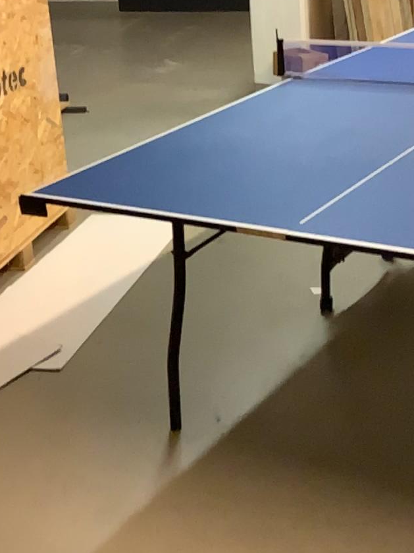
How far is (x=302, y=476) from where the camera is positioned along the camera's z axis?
2.71 metres

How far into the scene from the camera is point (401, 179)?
244 centimetres

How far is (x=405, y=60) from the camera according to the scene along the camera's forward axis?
11.6ft

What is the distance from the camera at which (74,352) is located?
3487 millimetres

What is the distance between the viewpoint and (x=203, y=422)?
118 inches

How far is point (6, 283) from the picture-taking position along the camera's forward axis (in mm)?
4101

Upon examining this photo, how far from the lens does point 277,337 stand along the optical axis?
347cm

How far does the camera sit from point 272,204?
2.32 meters

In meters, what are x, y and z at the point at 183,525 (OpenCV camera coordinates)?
(-0.05, 0.58, 2.58)

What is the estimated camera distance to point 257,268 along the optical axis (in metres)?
4.00
